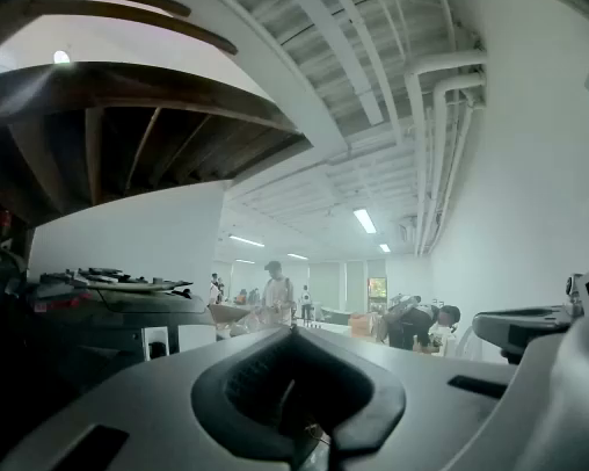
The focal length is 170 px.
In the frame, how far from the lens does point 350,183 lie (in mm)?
2507

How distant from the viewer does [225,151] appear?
1454 mm

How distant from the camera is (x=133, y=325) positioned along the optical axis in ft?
1.08

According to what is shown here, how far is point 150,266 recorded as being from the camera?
142.9cm

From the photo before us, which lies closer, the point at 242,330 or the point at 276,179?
the point at 242,330

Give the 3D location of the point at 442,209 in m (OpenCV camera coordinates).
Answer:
(2.487, -0.452, 2.447)

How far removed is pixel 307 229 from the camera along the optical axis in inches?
178.59

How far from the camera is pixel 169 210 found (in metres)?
1.63

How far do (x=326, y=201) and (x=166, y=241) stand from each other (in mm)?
2519

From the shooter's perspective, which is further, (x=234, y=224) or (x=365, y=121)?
(x=234, y=224)

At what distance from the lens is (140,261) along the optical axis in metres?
1.35

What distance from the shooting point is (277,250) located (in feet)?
18.22

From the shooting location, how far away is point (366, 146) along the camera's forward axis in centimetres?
151.5

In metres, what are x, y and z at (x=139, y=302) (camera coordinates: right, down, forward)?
(-0.456, 0.195, 0.392)

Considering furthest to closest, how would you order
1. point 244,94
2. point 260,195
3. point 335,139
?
point 260,195 → point 335,139 → point 244,94

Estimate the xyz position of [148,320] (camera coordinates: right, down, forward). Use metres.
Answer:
(-0.414, 0.242, 0.378)

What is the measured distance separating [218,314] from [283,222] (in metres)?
2.93

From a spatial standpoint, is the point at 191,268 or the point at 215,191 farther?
the point at 215,191

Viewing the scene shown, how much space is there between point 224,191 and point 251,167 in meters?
0.54

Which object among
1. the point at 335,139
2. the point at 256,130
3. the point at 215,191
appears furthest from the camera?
the point at 215,191

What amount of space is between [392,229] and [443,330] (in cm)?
301.0

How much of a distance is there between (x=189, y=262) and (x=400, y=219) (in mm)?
4033

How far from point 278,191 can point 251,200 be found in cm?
61.7
